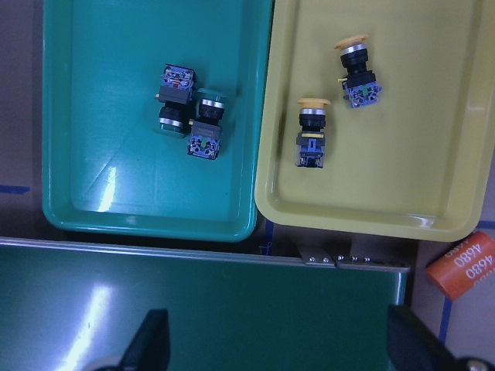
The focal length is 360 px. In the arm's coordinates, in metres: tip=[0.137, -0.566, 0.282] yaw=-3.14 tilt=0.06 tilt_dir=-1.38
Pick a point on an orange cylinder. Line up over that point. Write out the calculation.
Orange cylinder: pixel (468, 263)
Where the gripper would land: (262, 218)
Gap right in the image ~ 0.236 m
Gap up in the image ~ -0.051 m
Image right, in the arm's axes = (cos(yaw), sin(yaw)) = (cos(-3.14), sin(-3.14)) = (-1.000, -0.002)
Image up, in the arm's axes = (-sin(yaw), cos(yaw)) = (0.002, -1.000)
Move = gap right * image right + gap up * image up = 0.236 * (-1.000, -0.002) + (-0.051) * (0.002, -1.000) = (-0.236, 0.051) m
Goal = tip + move = (0.137, -0.566) + (-0.236, 0.051) = (-0.099, -0.515) m
Distance to move = sqrt((-0.236)**2 + 0.051**2) = 0.241 m
Lined up before moving (within 0.02 m)? 0.241 >= 0.02, so no
